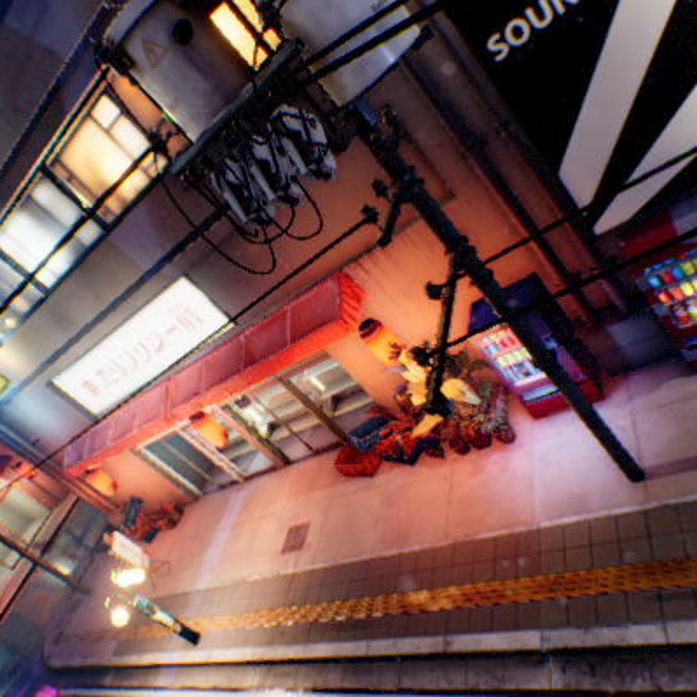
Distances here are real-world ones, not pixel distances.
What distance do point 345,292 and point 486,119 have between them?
3.29 meters

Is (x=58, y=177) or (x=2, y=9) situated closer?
(x=2, y=9)

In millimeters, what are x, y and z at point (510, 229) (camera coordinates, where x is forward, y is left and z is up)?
(8396, -2313, 1705)

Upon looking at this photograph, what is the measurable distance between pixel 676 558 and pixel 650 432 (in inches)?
74.9

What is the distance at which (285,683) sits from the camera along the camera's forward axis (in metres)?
9.28

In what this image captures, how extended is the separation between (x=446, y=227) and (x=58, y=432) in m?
13.7

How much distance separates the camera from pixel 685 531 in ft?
22.4

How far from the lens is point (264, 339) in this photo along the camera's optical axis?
10.4m

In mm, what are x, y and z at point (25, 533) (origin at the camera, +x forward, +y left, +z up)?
(26516, 16278, -9336)

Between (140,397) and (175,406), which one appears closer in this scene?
(175,406)

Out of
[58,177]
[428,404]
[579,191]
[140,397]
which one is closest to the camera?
[428,404]

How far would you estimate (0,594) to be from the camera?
2236 cm

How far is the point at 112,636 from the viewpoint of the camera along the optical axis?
13747 mm

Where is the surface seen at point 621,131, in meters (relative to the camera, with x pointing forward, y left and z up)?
(7.08, -3.22, 2.58)

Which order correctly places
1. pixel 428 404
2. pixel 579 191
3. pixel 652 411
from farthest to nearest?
1. pixel 652 411
2. pixel 579 191
3. pixel 428 404

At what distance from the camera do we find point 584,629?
22.1 feet

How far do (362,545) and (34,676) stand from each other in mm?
12586

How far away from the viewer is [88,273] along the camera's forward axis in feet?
35.5

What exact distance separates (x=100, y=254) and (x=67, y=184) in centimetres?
172

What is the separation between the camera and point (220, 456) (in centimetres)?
1464

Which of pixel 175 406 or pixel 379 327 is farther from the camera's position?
pixel 175 406

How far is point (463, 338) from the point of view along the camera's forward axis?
14.0 feet

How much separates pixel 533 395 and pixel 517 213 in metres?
3.02
